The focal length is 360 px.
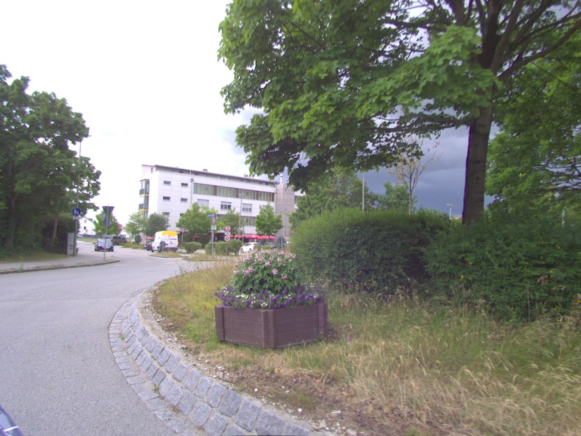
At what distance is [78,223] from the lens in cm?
2846

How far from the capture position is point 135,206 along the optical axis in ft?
240

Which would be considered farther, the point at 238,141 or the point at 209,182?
the point at 209,182

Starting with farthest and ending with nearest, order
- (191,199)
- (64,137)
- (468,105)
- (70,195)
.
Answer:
1. (191,199)
2. (70,195)
3. (64,137)
4. (468,105)

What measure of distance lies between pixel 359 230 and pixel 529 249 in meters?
2.55

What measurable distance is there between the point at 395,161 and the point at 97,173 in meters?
23.9

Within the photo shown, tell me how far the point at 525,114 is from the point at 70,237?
2742cm

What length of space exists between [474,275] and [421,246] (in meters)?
1.07

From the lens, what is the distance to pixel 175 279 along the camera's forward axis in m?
11.7

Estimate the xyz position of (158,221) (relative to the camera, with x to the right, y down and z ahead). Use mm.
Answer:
(-21032, 497, 56507)

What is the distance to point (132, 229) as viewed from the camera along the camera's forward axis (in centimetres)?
6193

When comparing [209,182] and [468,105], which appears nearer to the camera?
[468,105]

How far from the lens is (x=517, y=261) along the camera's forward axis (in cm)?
470

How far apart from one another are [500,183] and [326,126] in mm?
11672

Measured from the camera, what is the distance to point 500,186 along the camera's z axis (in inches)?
514

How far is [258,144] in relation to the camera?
520 cm

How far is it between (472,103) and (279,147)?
2.92 meters

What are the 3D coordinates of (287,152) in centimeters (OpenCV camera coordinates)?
(-5, -96, 550)

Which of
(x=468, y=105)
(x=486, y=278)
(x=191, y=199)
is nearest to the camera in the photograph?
(x=468, y=105)

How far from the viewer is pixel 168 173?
67.7 metres

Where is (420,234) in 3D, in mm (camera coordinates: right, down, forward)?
(2651, 327, 7617)

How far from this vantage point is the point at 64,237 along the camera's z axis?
27221 mm

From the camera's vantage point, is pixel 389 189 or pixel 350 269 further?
pixel 389 189
